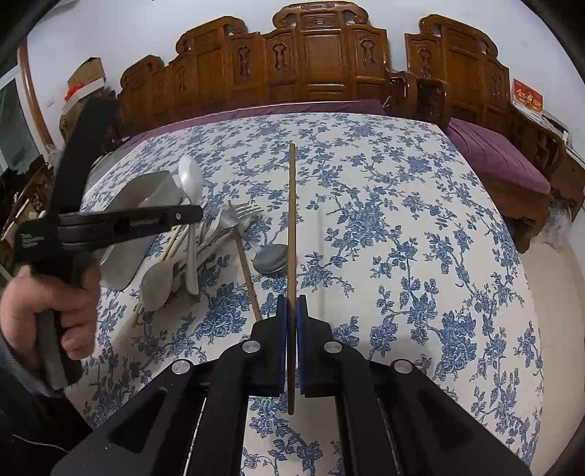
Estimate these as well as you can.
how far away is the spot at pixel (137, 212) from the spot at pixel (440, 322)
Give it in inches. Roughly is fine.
approx. 10 inches
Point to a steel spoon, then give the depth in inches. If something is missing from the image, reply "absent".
(270, 258), 9 inches
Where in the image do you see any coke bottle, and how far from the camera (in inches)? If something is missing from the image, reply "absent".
absent
